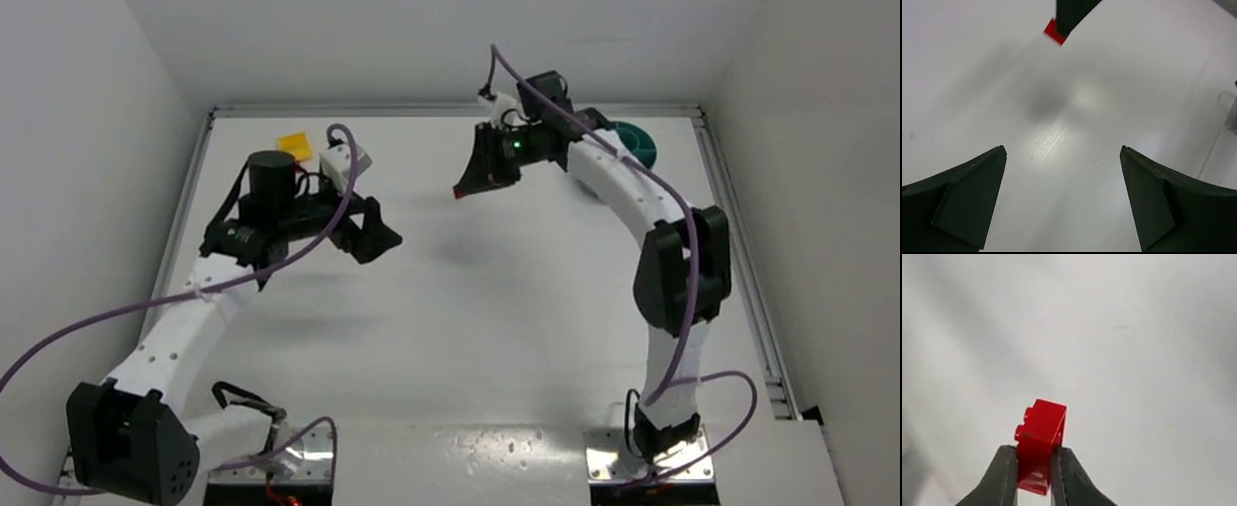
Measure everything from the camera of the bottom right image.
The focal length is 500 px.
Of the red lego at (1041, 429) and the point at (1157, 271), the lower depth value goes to the red lego at (1041, 429).
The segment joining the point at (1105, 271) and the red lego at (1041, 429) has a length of twenty-three centimetres.
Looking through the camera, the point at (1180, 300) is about thirty-two centimetres away.
